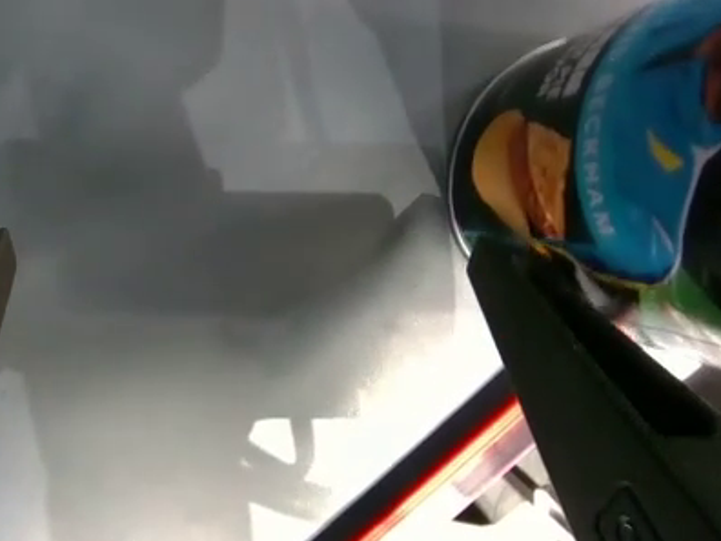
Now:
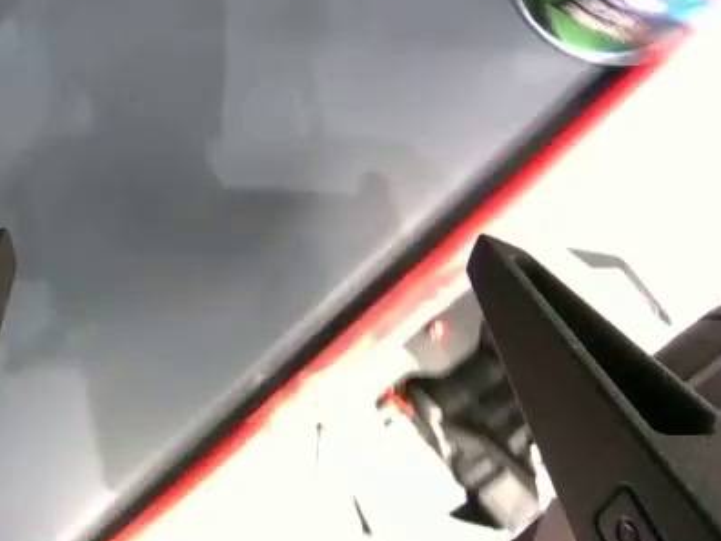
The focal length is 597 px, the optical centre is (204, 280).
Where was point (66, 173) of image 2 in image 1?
[21, 321]
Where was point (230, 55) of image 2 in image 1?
[227, 170]
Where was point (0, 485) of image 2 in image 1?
out of view
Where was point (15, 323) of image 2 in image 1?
out of view
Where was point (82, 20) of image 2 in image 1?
[33, 124]
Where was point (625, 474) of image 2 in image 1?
on the gripper
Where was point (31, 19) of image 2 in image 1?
out of view
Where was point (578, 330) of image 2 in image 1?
on the gripper
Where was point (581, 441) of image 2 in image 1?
on the gripper
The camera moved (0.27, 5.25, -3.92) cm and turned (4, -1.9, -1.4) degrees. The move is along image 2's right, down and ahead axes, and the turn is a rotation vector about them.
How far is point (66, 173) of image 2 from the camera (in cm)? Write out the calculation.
Match in image 1: (21, 321)
Lens distortion: small
Without the rotation = (21, 321) rotated by (-4, 1.9, 1.4) degrees = (40, 358)
Parallax in y = 358 - 173 = 185 px
Pixels from centre = 358 - 280 = 78 px
Depth = (focal length * move down - pixels from centre * move ahead) / parallax = (597 * 5.25 - 78 * (-3.92)) / 185 = (3134.25 - (-305.76)) / 185 = 3440.01 / 185 = 18.6 cm
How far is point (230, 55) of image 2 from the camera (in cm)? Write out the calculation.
Match in image 1: (227, 170)
Lens distortion: small
Without the rotation = (227, 170) rotated by (-4, 1.9, 1.4) degrees = (249, 213)
Parallax in y = 213 - 55 = 158 px
Pixels from centre = 213 - 280 = -67 px
Depth = (focal length * move down - pixels from centre * move ahead) / parallax = (597 * 5.25 - (-67) * (-3.92)) / 158 = (3134.25 - 262.64) / 158 = 2871.61 / 158 = 18.2 cm
